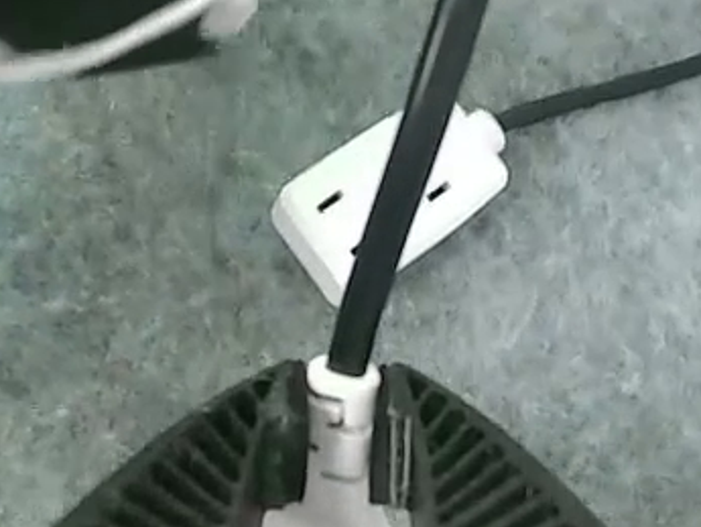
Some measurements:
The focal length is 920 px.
How far is the boxy white outlet socket seen at <464, 167> to point <206, 509>?
~0.130 metres
Camera-to-boxy white outlet socket seen at <464, 167> range?
Roughly 0.216 metres.
is point <515, 412> behind point <206, 509> depth-wise
Yes or no?
yes
Tell me the distance from the camera to point <114, 249>.
Somewhere near 0.217 metres.
Give the 3D distance separating point <102, 348> and point <636, 27>.
approx 0.159 metres
